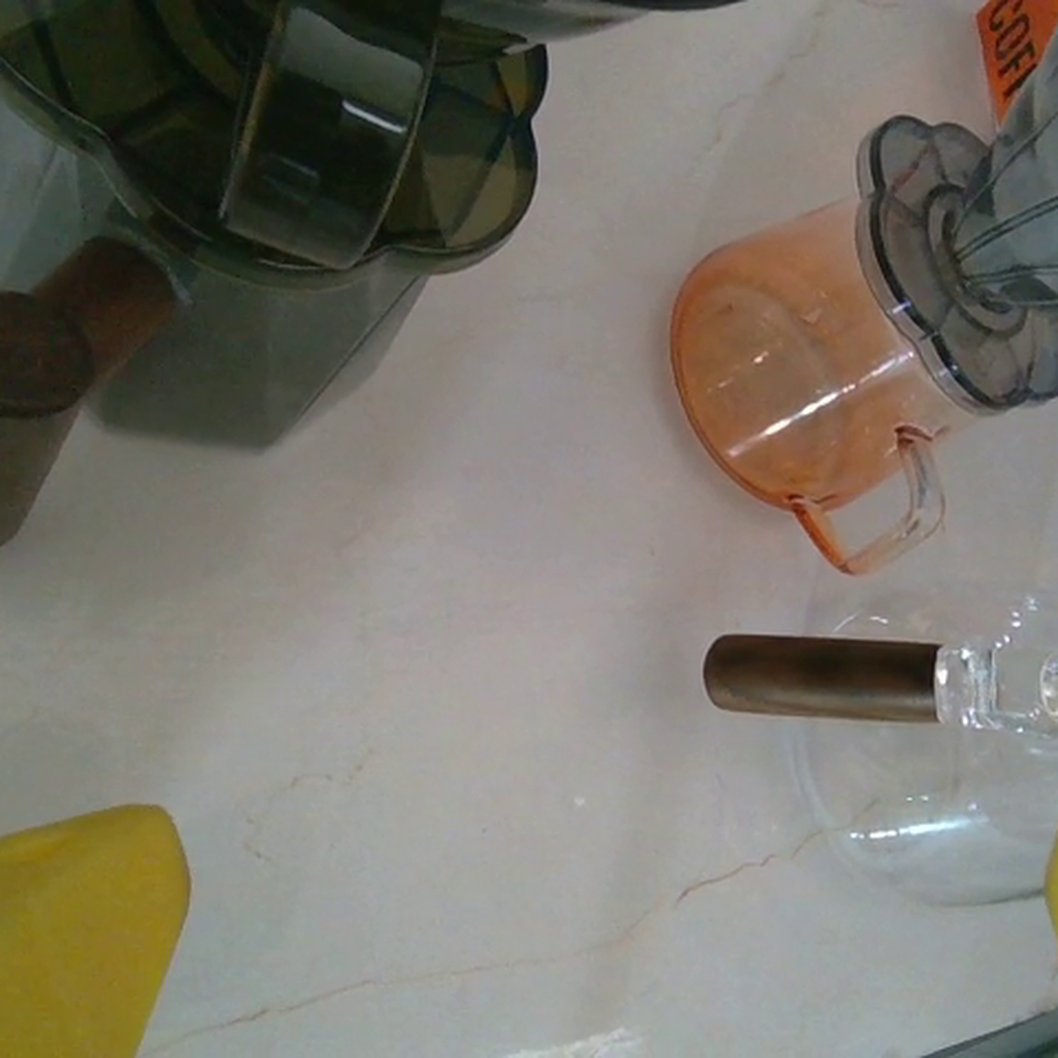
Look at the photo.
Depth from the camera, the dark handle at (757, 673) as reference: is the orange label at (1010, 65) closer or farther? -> farther
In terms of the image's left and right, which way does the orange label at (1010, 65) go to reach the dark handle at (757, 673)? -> left
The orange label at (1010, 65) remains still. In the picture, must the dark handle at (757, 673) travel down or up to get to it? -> up
